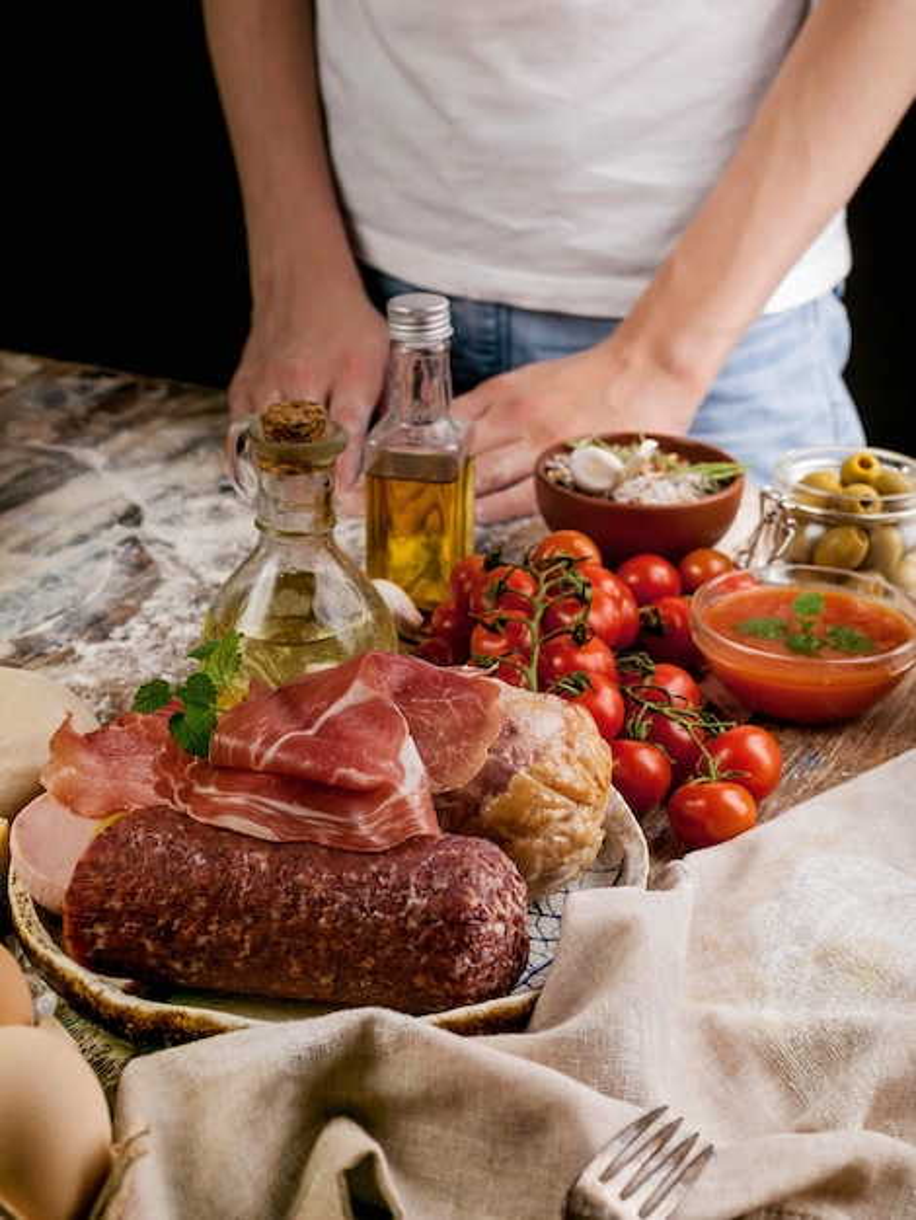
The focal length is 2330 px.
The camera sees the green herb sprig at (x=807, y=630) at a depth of 4.1 ft.
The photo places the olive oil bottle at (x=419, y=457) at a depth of 4.2 ft.
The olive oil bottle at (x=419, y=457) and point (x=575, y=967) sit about 1.3 ft from each other.
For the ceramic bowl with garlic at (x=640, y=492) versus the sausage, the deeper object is the ceramic bowl with garlic.
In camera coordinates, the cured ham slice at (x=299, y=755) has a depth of 3.2 ft.
